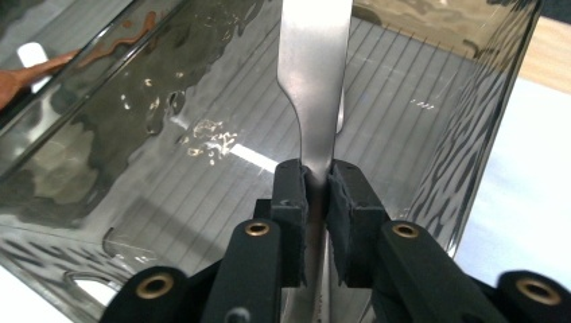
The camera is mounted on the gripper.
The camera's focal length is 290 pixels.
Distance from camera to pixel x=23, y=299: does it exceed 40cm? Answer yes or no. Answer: no
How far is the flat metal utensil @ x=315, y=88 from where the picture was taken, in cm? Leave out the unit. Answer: 9
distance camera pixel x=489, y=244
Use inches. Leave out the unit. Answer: 6
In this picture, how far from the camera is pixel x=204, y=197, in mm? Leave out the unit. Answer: 182
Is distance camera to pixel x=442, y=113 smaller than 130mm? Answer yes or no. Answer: no
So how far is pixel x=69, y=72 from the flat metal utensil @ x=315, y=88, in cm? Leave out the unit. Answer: 11
